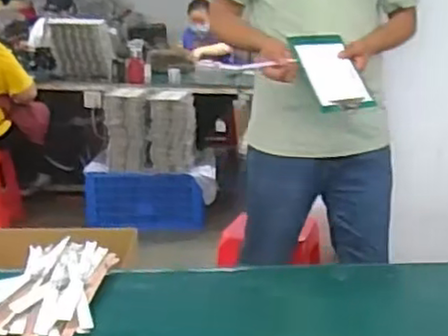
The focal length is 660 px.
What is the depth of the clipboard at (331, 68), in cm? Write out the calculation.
Edge pixels: (288, 38), (374, 104)
Physical size ≈ 24.7 cm
Apparent size = √((374 - 288)² + (104 - 38)²) = 108 px
Distance from the camera = focal length · physical size / apparent size = 660 · 24.7 / 108 = 150.9 cm
